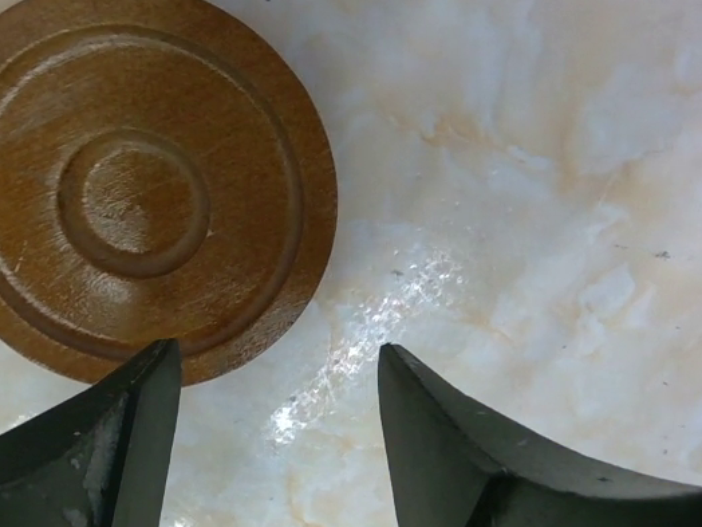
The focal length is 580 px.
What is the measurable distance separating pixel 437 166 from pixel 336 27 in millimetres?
47

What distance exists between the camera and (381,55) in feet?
0.513

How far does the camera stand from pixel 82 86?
0.454 feet

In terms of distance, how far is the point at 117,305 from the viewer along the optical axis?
6.26 inches

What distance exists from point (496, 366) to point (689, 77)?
0.098m

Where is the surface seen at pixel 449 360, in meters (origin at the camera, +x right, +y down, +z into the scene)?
(0.031, 0.031, 0.191)

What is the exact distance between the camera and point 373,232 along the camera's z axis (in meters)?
0.172

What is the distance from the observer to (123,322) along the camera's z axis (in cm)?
16.1

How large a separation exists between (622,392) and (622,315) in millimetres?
29

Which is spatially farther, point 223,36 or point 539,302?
point 539,302

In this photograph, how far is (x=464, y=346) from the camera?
7.47 inches

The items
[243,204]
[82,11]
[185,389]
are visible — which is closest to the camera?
[82,11]

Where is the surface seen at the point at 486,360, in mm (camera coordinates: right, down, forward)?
(43, 31, 193)

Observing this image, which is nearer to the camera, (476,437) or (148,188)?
(476,437)

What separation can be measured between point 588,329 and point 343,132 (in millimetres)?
102

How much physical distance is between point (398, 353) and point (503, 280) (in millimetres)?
62

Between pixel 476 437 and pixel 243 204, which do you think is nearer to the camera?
pixel 476 437

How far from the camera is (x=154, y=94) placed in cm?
14.3

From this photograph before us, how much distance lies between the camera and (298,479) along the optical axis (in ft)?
0.647

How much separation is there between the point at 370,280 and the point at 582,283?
0.066 meters

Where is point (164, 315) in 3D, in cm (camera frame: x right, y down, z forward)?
(-5.4, 1.5, 16.3)

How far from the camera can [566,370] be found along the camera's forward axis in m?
0.199

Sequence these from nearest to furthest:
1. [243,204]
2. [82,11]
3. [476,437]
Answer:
1. [476,437]
2. [82,11]
3. [243,204]
